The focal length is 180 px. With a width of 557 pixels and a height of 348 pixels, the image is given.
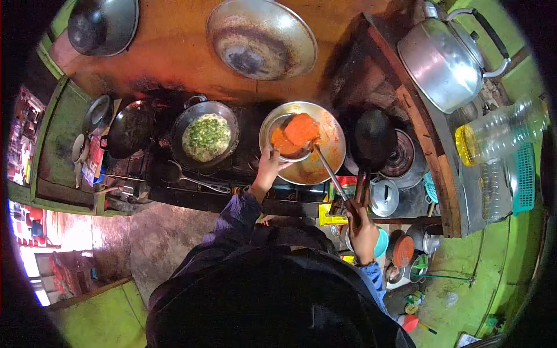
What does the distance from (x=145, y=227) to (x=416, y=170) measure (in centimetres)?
209.1

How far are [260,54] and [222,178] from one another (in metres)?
0.512

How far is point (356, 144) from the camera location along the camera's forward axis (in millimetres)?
751

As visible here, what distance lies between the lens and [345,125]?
742 millimetres

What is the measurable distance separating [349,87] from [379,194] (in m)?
0.546

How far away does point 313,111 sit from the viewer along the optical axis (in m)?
0.726

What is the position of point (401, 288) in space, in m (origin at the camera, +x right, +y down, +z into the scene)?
(1.321, 1.309, 1.319)

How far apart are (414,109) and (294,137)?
14.43 inches

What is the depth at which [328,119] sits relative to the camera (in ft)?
2.398

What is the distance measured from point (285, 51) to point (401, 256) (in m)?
1.807

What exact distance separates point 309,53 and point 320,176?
18.11 inches

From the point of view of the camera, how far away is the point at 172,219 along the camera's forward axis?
1322mm

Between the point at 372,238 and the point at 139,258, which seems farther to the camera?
the point at 139,258

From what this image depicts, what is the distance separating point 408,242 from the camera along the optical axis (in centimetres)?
127.7

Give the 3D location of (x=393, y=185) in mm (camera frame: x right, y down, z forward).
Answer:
(594, 80, 818)

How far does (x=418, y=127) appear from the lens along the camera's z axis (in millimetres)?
315

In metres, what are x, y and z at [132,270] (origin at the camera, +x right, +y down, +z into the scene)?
(-1.562, 1.040, 1.126)

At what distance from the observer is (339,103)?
0.717m

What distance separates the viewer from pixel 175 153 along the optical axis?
0.680 metres
